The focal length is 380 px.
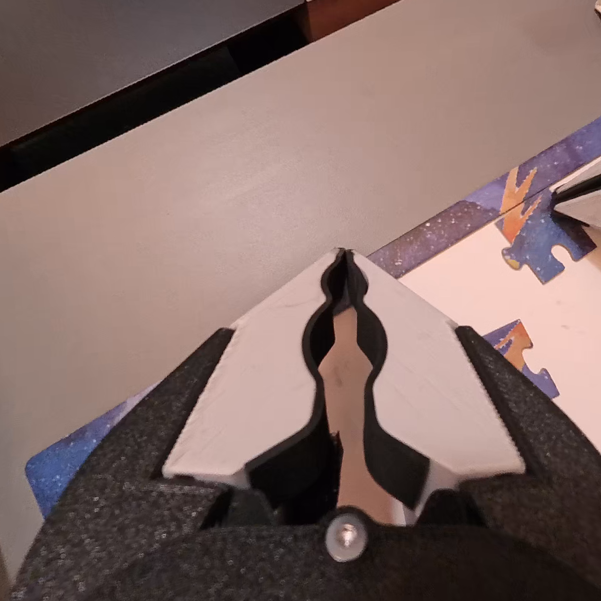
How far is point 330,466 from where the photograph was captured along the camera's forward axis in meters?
0.143

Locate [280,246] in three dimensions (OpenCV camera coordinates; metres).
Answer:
(-0.006, -0.023, 0.160)

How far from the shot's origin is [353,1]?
6.95 inches

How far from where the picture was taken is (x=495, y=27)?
0.158 m

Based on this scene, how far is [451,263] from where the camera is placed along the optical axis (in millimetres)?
146

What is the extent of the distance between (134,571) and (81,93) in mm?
202

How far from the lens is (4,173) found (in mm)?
197

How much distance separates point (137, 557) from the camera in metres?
0.057

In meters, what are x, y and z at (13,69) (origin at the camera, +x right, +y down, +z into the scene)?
(-0.130, -0.109, 0.196)

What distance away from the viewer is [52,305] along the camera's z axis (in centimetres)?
17.4

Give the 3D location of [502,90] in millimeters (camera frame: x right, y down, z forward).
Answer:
(90, -92, 153)

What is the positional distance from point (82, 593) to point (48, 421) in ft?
0.428

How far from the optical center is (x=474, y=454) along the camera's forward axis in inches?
2.48

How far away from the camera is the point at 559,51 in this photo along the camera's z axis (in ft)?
0.494
